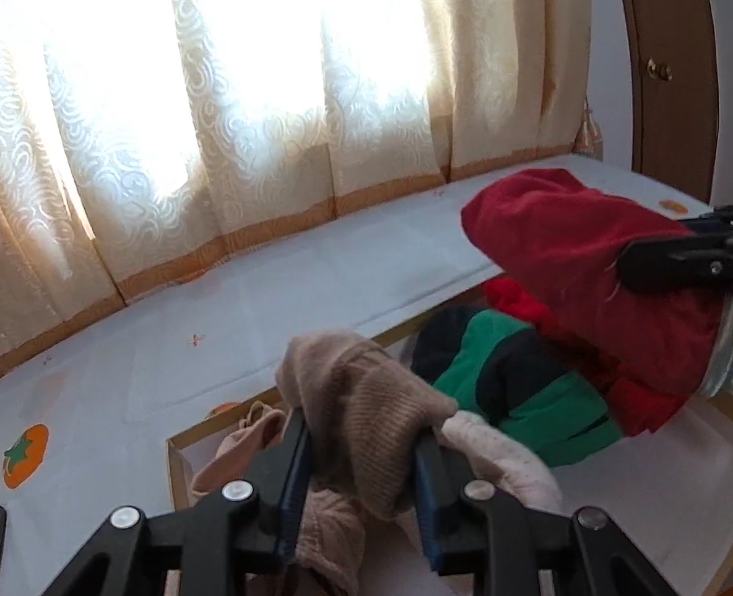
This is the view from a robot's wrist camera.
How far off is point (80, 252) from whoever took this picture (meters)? The camera is 0.364 m from point (80, 252).
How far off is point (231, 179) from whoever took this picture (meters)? The camera is 0.416 m from point (231, 179).
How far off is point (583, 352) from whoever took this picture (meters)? The camera is 0.192 m from point (583, 352).
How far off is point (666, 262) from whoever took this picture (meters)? The camera is 0.124 m from point (666, 262).
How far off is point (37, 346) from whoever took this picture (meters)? The camera is 0.379 m from point (37, 346).
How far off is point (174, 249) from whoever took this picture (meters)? The camera is 0.429 m from point (174, 249).
